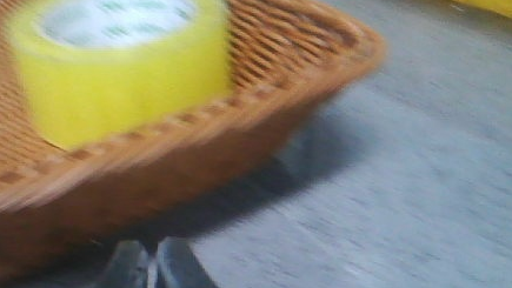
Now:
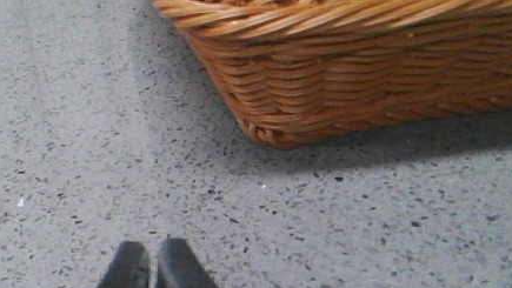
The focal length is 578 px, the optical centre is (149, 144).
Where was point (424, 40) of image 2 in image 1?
[71, 201]
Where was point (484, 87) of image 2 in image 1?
[141, 209]
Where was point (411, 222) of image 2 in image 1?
out of view
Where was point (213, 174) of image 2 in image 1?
out of view
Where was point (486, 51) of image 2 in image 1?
[128, 191]
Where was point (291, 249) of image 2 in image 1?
out of view
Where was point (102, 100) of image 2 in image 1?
out of view
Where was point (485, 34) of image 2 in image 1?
[121, 183]
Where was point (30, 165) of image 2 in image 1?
out of view
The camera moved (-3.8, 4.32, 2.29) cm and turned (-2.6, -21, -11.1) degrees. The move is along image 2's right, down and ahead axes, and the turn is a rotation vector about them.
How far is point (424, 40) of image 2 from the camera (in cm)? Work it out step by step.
Match in image 1: (71, 201)
Lens distortion: small
Corrected for the turn = (71, 201) rotated by (2.6, 21, 11.1) degrees = (277, 180)
Disparity in x = 277 - 424 = -147 px
Pixels from centre = 277 - 149 = 128 px
Depth = (focal length * move right - pixels from centre * move ahead) / disparity = (578 * (-3.8) - 128 * 2.29) / (-147) = (-2196.4 - 293.12) / (-147) = -2489.52 / (-147) = 16.9 cm
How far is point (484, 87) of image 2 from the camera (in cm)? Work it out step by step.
Match in image 1: (141, 209)
Lens distortion: small
Corrected for the turn = (141, 209) rotated by (2.6, 21, 11.1) degrees = (349, 204)
Disparity in x = 349 - 484 = -135 px
Pixels from centre = 349 - 149 = 200 px
Depth = (focal length * move right - pixels from centre * move ahead) / disparity = (578 * (-3.8) - 200 * 2.29) / (-135) = (-2196.4 - 458) / (-135) = -2654.4 / (-135) = 19.7 cm
